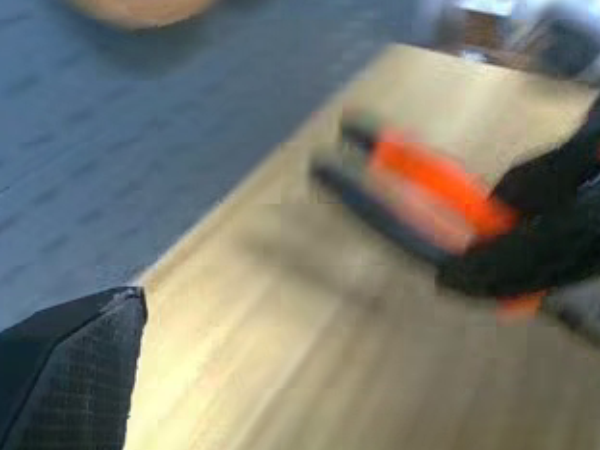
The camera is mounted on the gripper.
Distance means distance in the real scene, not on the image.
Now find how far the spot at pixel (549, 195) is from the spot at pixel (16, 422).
0.234 m
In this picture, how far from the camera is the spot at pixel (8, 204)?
0.296 m
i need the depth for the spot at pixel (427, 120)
0.537 m
